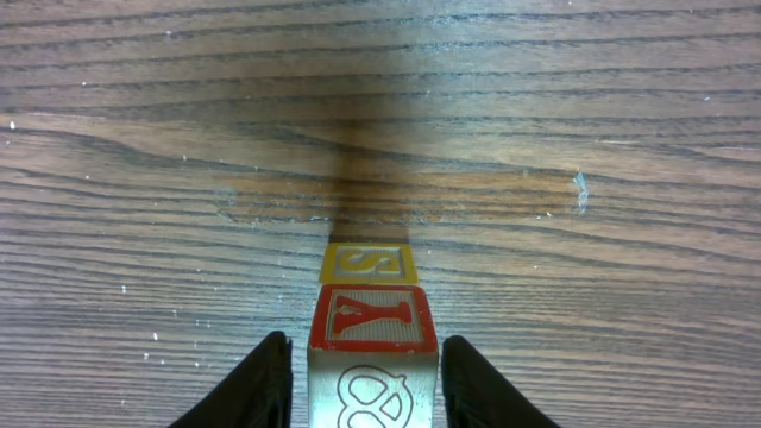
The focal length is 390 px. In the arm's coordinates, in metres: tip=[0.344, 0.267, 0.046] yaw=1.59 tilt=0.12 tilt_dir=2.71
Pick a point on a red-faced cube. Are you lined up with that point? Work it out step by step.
Red-faced cube: at (373, 348)
Going straight down, the gripper lands at: (376, 354)
Offset right in the image ≈ -0.001 m
Offset up in the image ≈ 0.008 m
Image right, in the arm's axes = (cos(yaw), sin(yaw)) = (cos(1.59), sin(1.59)) = (-0.019, 1.000)
Image up, in the arm's axes = (-sin(yaw), cos(yaw)) = (-1.000, -0.019)
Move = offset right × image right + offset up × image up = -0.001 × (-0.019, 1.000) + 0.008 × (-1.000, -0.019) = (-0.008, -0.001) m
Goal = tip + move = (0.344, 0.267) + (-0.008, -0.001) = (0.336, 0.266) m
Length of the move = √((-0.008)² + (-0.001)²) = 0.008 m
Lined up (within 0.02 m)? 0.008 < 0.02, so yes
